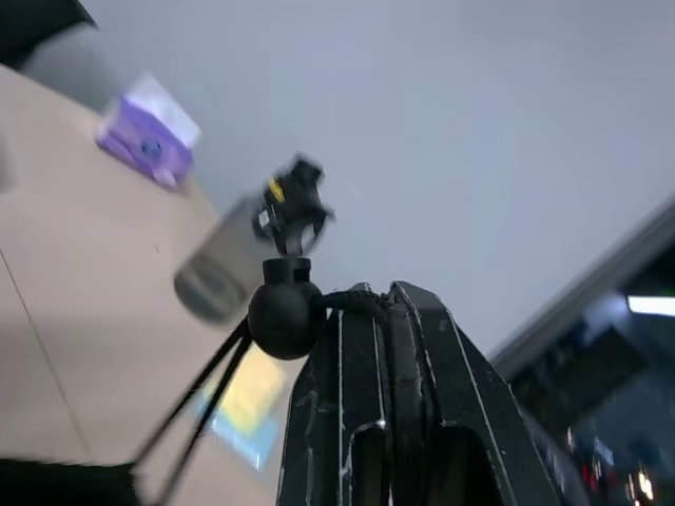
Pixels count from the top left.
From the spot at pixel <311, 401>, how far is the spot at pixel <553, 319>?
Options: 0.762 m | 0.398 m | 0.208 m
0.762 m
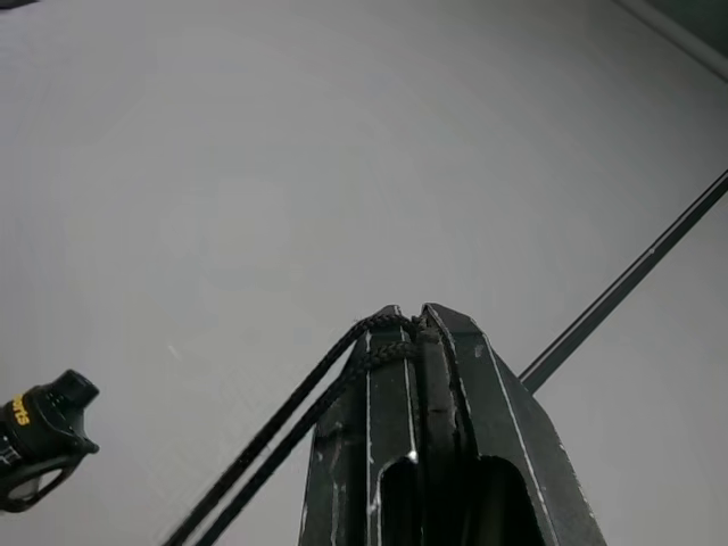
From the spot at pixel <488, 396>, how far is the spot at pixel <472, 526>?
0.018 m
